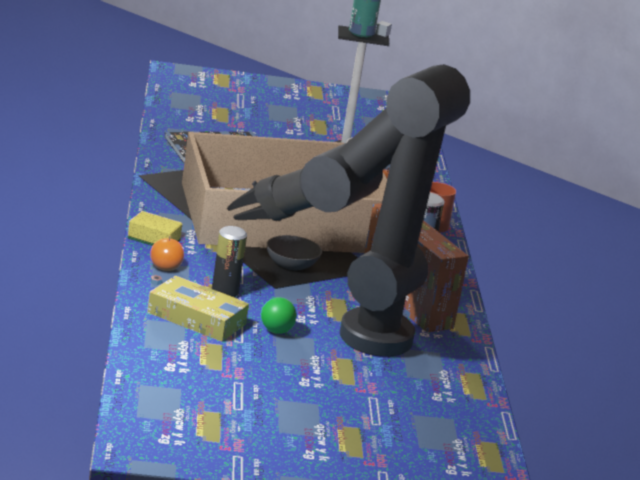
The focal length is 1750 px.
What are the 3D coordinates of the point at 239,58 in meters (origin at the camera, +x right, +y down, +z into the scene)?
(-0.336, -0.757, 7.292)

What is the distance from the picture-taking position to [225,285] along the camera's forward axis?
3.317 metres

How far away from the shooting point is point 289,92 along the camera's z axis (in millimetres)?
4414

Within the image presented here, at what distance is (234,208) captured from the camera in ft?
11.037

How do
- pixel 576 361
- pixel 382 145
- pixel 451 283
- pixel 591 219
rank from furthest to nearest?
pixel 591 219, pixel 576 361, pixel 451 283, pixel 382 145

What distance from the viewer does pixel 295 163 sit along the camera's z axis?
3816 mm

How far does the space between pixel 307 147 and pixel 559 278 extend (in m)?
2.178

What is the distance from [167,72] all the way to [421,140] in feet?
4.879

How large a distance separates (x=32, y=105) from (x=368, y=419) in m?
3.742

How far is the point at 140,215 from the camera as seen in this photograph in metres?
3.523

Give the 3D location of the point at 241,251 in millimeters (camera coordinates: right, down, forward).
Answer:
(-148, 22, 3297)

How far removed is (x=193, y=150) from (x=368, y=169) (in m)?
0.643

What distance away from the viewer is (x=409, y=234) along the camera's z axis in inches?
123.81

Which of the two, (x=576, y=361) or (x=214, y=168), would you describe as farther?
(x=576, y=361)

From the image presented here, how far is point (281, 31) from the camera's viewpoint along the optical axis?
23.570ft

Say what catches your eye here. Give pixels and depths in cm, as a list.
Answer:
- box [198,308]: 318.8 cm
- can [229,260]: 329.5 cm

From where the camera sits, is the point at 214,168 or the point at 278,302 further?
the point at 214,168

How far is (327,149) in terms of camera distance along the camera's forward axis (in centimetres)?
381.5
